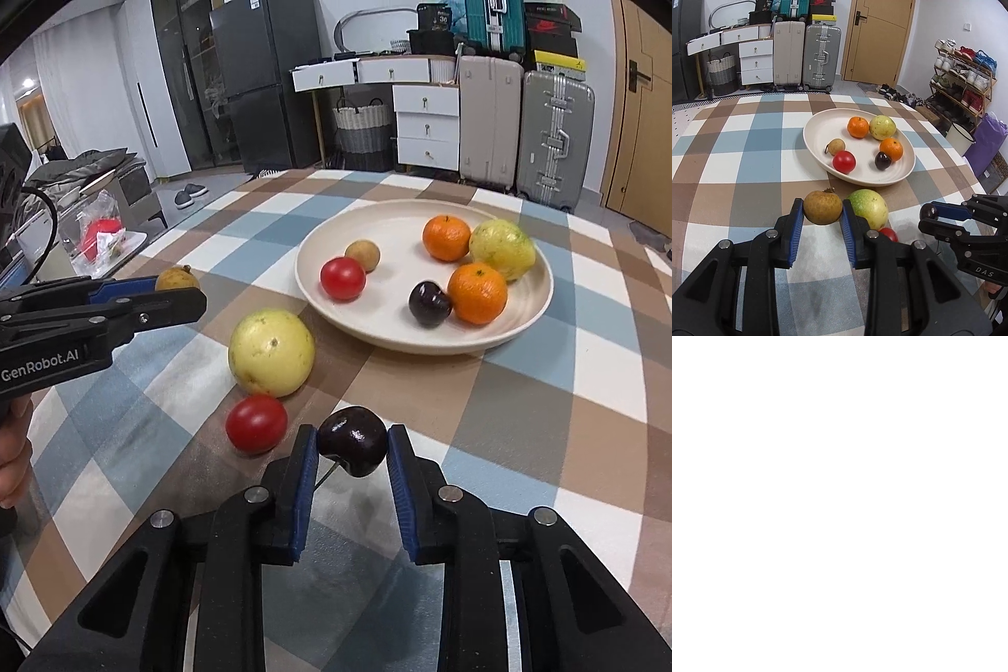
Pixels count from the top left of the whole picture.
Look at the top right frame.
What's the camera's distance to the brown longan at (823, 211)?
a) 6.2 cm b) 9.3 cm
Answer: b
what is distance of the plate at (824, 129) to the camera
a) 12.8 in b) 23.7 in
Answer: a
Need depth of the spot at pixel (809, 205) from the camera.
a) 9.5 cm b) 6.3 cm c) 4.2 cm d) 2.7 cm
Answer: a
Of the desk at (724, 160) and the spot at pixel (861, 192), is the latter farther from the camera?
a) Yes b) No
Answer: b
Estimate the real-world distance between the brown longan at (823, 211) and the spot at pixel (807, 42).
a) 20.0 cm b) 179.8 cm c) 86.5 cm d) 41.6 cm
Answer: b
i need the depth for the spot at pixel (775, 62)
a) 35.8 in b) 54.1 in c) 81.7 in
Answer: b
